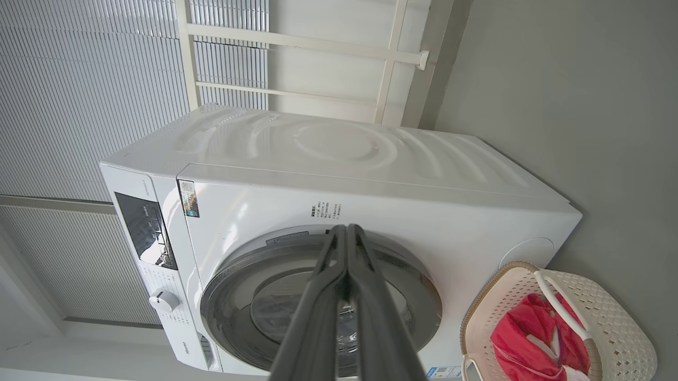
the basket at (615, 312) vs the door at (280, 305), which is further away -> door
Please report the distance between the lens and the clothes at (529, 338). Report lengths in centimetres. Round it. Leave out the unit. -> 42
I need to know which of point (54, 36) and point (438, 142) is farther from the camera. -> point (54, 36)
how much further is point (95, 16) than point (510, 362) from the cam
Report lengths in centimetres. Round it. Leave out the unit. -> 60
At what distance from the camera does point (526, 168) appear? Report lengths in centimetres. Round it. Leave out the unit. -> 60
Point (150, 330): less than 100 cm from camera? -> No.
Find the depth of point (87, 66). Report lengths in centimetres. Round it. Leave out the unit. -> 114
